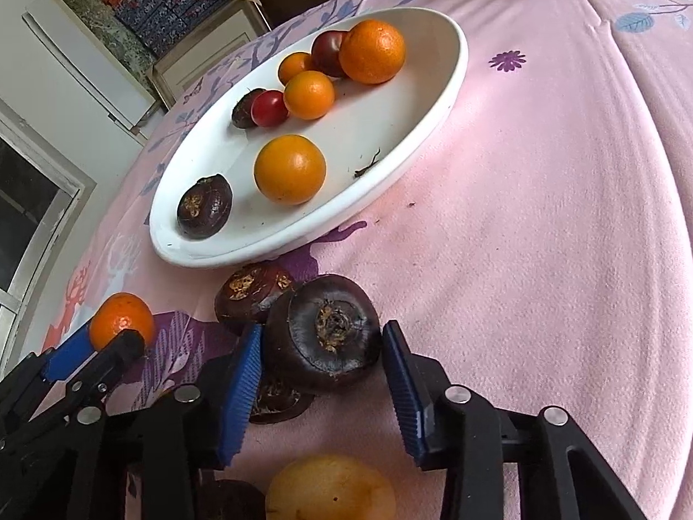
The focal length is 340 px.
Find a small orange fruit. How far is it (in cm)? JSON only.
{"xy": [289, 167], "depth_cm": 16.2}
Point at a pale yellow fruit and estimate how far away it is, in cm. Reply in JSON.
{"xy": [329, 504], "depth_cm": 7.4}
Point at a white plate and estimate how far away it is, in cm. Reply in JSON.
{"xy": [391, 117], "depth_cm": 18.7}
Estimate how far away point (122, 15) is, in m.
1.094
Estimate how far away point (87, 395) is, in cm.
11.9
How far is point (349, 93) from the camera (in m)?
0.229
